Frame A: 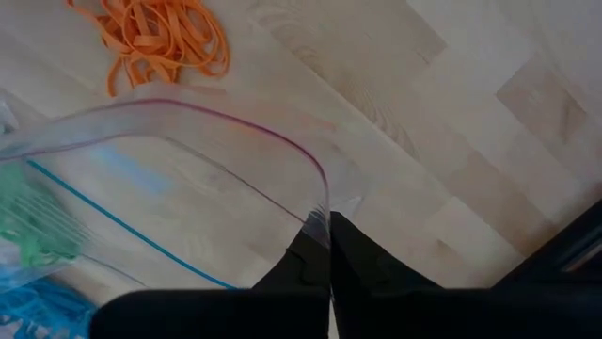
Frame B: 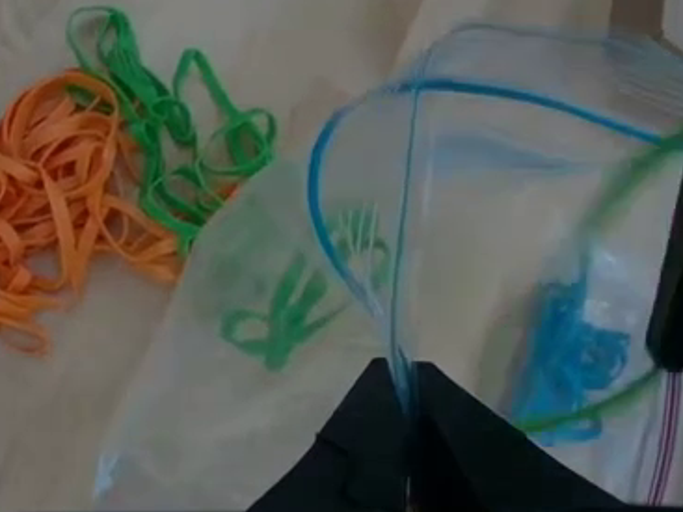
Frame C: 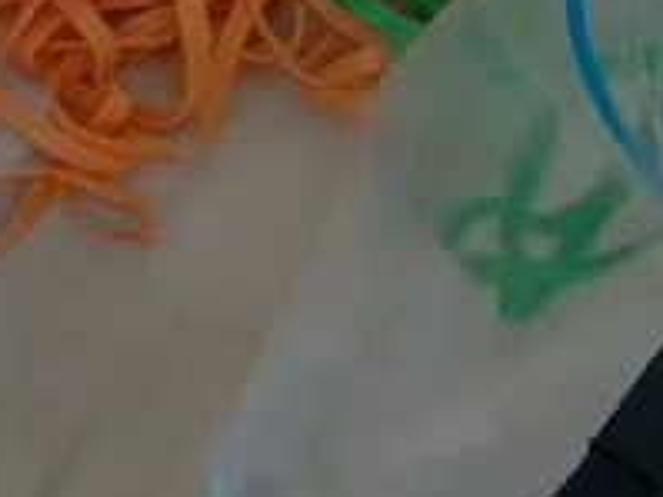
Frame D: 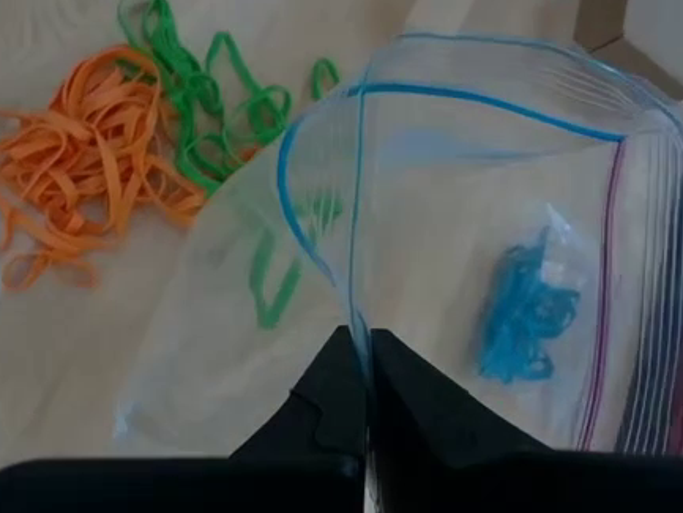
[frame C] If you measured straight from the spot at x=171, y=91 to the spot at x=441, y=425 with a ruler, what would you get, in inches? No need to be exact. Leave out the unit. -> 4
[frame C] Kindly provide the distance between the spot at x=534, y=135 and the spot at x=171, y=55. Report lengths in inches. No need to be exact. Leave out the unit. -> 4
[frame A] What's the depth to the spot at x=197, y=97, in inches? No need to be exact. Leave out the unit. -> 10
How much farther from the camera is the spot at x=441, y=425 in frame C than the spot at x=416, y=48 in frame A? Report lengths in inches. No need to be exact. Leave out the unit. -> 2
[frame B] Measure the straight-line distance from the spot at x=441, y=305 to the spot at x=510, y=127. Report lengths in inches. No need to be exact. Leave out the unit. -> 6
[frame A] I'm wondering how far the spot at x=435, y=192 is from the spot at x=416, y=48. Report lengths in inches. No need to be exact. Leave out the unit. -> 5
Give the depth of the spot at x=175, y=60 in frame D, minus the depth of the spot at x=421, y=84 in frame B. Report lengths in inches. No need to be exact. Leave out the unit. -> -4
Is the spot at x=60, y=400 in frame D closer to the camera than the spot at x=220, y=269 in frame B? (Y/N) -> Y
